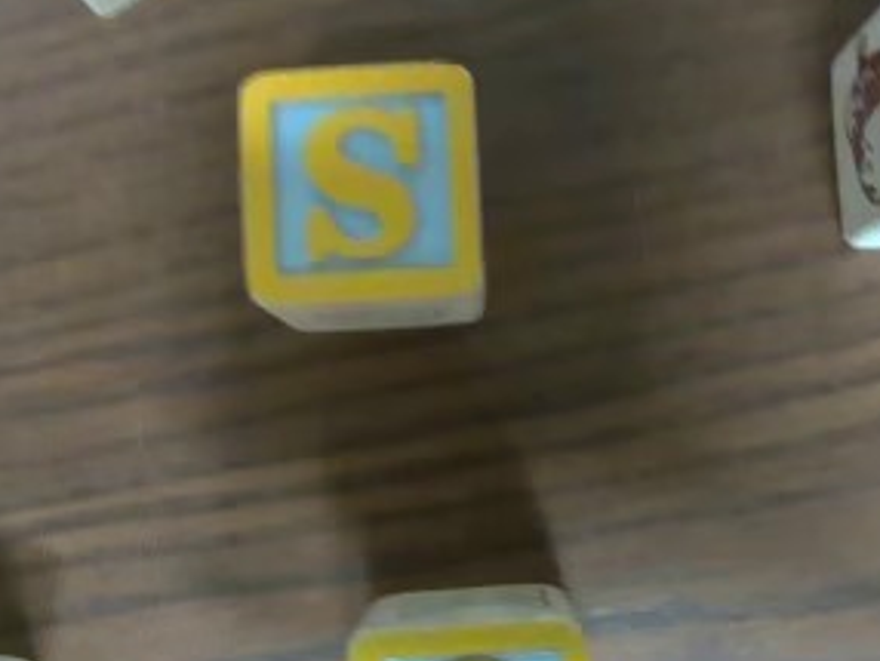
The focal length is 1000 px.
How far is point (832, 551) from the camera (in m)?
0.152
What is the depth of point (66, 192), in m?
0.159
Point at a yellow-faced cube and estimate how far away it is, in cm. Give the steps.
Location: (361, 186)
Edge pixels: (245, 203), (479, 192)
Apparent span = sqrt((479 - 245)**2 + (203 - 192)**2) = 234 px
Physical span ~ 3.0 cm
Depth = focal length * physical span / apparent span = 1000 * 3.0 / 234 = 12.8 cm
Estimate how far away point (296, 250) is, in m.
0.127
